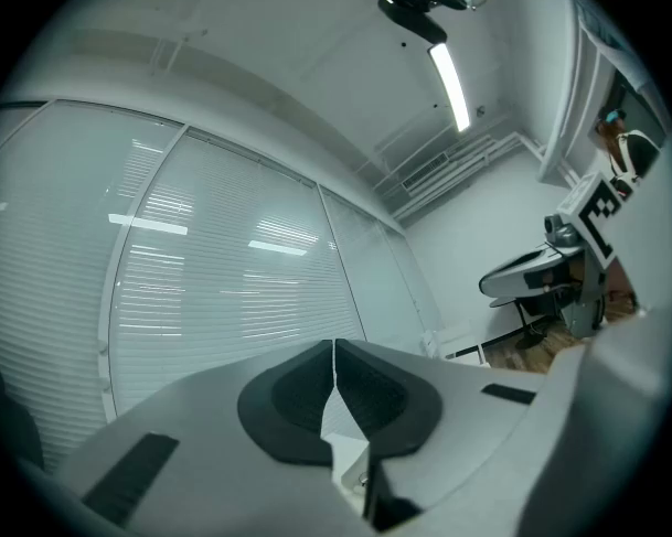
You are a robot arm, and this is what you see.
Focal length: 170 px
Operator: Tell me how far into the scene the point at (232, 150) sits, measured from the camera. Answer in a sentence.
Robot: Its depth is about 33.4 in.
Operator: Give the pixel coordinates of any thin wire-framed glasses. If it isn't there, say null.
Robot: null
